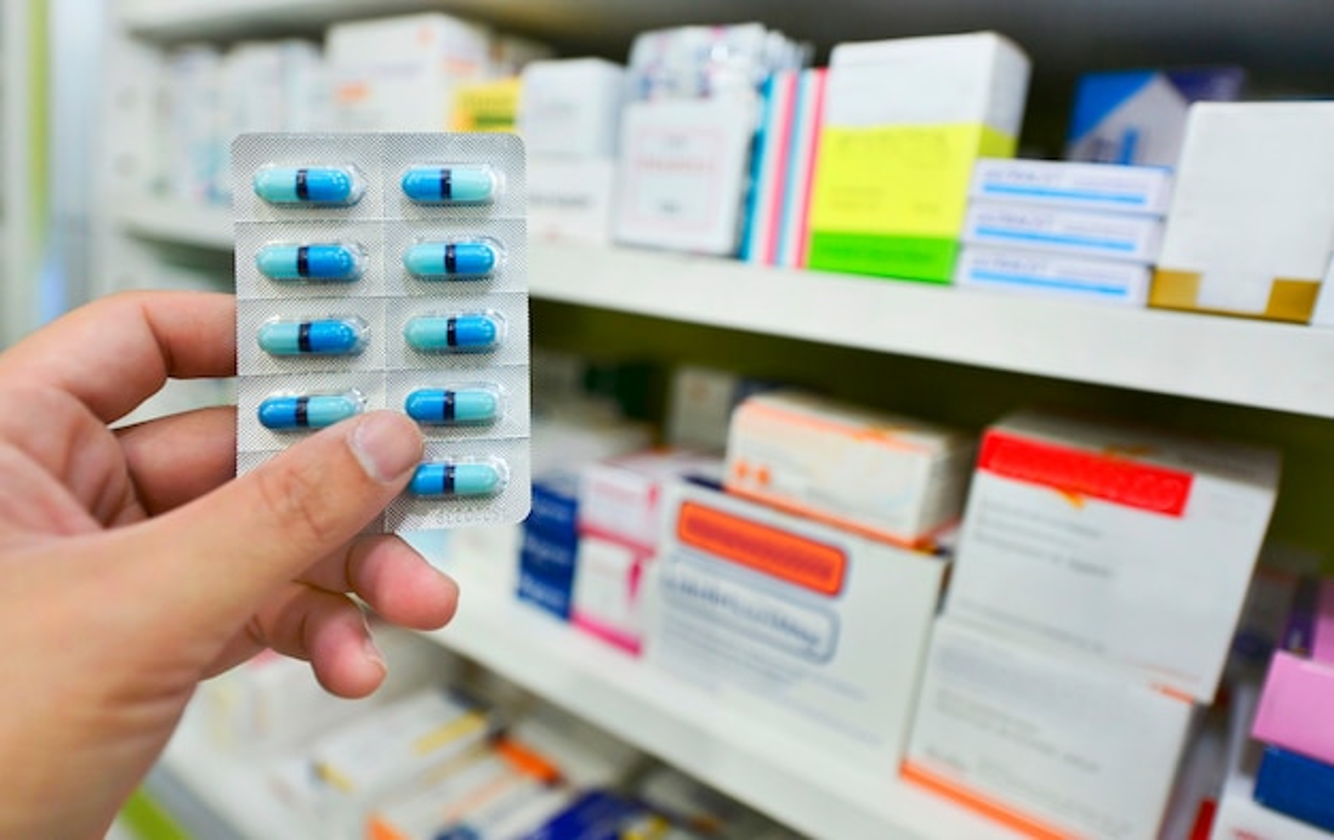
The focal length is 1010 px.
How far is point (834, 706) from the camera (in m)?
0.34
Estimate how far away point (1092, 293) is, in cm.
28.2
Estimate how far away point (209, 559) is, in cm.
20.3
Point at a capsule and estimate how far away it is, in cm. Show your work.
Position in the image: (307, 186)
Edge pixels: (254, 184), (363, 186)
Span in pixels = sqrt((363 - 254)**2 + (186 - 184)**2) = 109 px
True span ~ 2.6 cm
Distance = focal length * true span / span in pixels = 1010 * 2.6 / 109 = 24.1 cm
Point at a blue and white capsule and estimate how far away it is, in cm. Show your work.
Position in the image: (312, 263)
Edge pixels: (256, 263), (365, 263)
Span in pixels = 365 - 256 = 109 px
True span ~ 2.6 cm
Distance = focal length * true span / span in pixels = 1010 * 2.6 / 109 = 24.1 cm
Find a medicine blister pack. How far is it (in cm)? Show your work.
Position in the image: (386, 305)
Edge pixels: (322, 135), (472, 523)
Span in pixels = sqrt((472 - 322)**2 + (523 - 135)**2) = 416 px
True span ~ 10.1 cm
Distance = focal length * true span / span in pixels = 1010 * 10.1 / 416 = 24.5 cm
